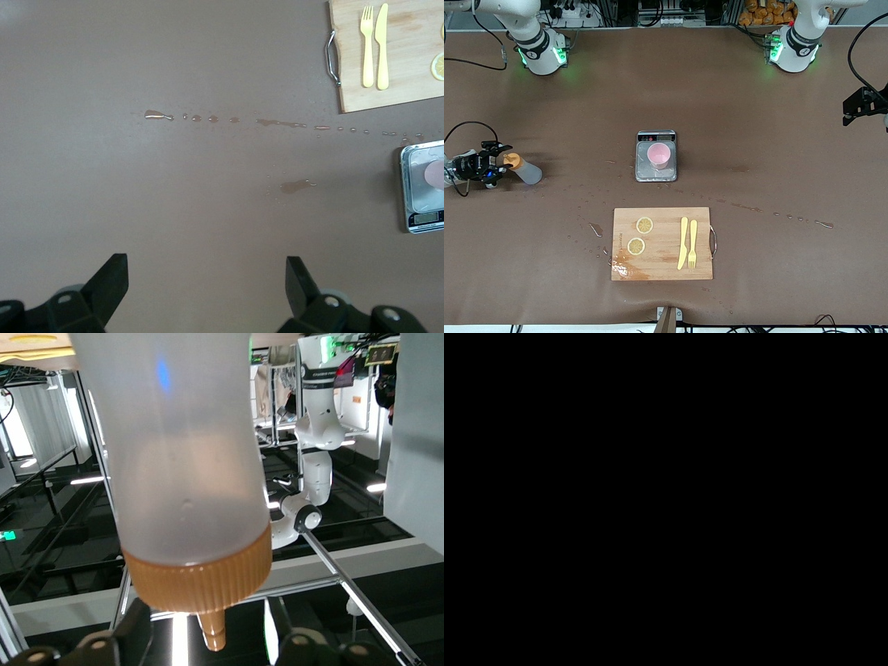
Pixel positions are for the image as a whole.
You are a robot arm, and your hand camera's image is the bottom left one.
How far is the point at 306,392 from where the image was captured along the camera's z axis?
3.639 ft

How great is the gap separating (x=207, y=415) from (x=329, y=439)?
3.541 feet

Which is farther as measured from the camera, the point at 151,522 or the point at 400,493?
the point at 400,493

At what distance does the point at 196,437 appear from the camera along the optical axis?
9.0 cm

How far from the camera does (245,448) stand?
0.10 metres

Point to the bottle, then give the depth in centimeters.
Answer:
(180, 460), 9.3 centimeters

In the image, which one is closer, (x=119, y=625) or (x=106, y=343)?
(x=106, y=343)

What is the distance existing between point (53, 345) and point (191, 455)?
22.46 inches

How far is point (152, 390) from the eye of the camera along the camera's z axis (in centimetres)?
8.2

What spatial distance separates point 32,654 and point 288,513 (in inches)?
46.29

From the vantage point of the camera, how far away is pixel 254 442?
0.337ft

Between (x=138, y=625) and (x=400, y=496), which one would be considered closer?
(x=138, y=625)

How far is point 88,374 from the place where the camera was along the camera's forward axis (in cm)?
8.6

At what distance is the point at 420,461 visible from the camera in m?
1.73

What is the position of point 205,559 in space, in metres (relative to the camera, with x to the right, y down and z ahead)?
(-0.005, 0.018, 0.097)

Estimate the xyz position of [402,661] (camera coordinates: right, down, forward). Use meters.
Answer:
(0.643, 0.577, 1.099)

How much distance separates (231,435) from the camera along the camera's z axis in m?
0.09
